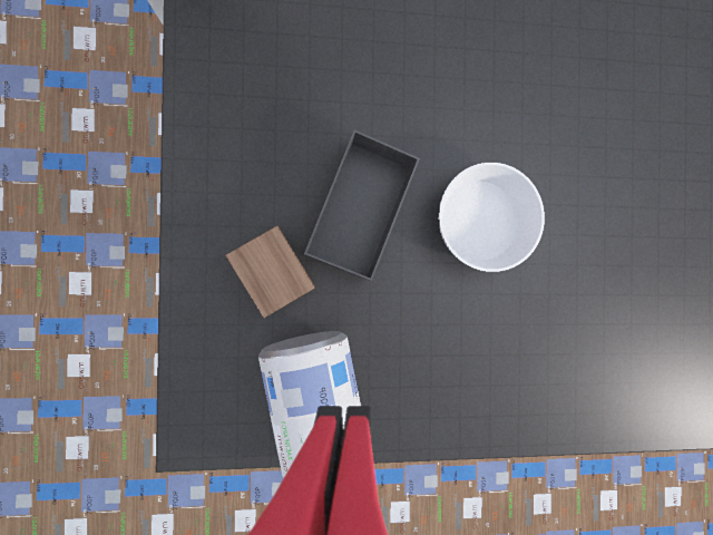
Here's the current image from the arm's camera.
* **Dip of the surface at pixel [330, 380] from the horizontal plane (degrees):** 28 deg
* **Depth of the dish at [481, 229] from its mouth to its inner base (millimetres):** 33 mm
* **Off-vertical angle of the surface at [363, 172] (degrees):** 90 deg
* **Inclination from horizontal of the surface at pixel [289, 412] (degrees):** 31 deg
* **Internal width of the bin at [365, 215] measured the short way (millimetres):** 58 mm
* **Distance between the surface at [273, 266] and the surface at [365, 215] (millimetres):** 100 mm
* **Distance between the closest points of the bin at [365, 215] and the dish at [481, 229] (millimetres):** 31 mm
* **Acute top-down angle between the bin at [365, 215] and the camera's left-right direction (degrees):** 68 deg
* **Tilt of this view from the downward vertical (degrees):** 4 deg
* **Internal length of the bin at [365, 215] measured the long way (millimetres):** 110 mm
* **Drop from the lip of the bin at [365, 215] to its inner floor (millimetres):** 38 mm
